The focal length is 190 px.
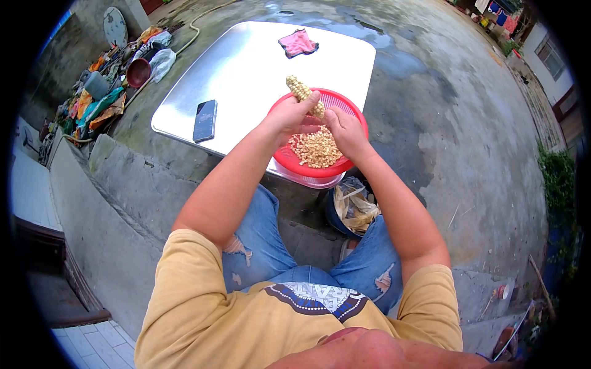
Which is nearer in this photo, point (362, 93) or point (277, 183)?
point (362, 93)

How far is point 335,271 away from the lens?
45.0 cm

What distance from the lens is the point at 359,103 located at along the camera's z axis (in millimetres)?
578

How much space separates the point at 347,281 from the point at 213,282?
0.32 metres

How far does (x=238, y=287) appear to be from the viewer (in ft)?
1.22

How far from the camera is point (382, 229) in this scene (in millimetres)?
400

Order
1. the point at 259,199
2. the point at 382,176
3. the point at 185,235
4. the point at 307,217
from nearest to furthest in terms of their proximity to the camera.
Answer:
the point at 185,235
the point at 382,176
the point at 259,199
the point at 307,217

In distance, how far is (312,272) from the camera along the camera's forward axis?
0.42 metres

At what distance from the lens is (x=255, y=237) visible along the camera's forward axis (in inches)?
14.70

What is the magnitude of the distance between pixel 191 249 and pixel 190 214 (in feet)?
0.21

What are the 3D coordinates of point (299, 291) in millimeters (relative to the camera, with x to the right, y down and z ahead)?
(2, 178, 268)

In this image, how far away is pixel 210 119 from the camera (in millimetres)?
545

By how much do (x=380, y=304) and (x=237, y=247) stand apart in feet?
1.18

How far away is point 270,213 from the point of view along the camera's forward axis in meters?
0.42

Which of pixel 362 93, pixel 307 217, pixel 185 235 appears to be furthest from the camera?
pixel 307 217

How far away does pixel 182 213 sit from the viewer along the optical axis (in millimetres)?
269

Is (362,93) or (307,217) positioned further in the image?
(307,217)

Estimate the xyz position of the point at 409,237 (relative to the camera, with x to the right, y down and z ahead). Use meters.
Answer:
(0.199, 0.102, 0.285)

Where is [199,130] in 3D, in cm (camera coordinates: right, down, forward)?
(-32.1, -16.4, 53.8)

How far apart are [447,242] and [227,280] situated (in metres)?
1.24

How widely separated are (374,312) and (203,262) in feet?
0.87

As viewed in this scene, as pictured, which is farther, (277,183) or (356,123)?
(277,183)

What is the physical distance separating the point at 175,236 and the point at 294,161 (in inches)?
13.91
